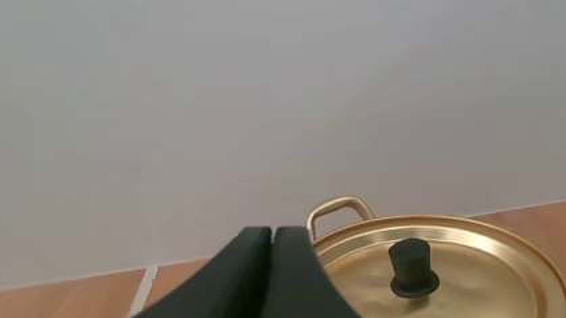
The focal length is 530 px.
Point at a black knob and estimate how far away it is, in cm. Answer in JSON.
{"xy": [414, 282], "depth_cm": 29.1}
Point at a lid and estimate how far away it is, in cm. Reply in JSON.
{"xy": [456, 290], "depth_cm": 29.4}
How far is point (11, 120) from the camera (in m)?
0.455
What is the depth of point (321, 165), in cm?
49.3
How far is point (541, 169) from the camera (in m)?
0.513
